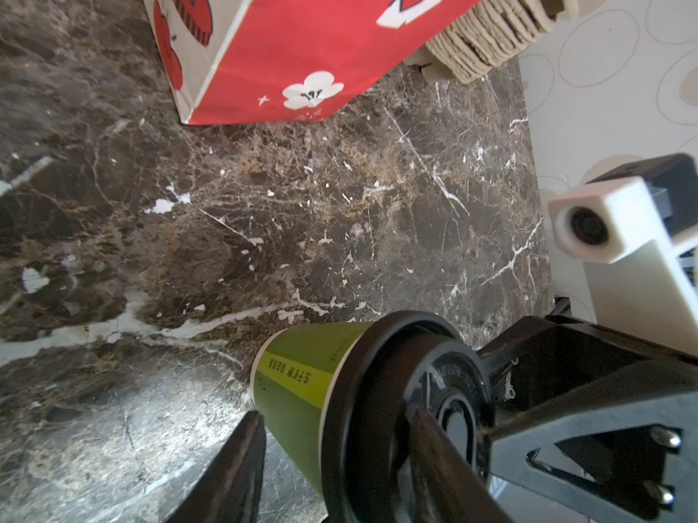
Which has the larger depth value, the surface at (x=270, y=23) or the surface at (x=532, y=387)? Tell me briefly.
The surface at (x=532, y=387) is more distant.

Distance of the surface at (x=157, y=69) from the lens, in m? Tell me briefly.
Depth: 0.163 m.

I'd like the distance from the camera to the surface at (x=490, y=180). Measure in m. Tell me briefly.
0.431 m.

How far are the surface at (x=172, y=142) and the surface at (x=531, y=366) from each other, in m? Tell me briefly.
Around 0.241 m.

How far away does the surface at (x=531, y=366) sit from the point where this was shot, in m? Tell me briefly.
It's 0.175 m away.

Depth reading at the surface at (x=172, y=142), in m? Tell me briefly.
It's roughly 0.165 m from the lens.

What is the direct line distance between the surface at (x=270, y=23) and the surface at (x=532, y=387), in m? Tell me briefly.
Straight line: 0.215 m.

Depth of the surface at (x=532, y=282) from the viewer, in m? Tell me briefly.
0.500 m from the camera.

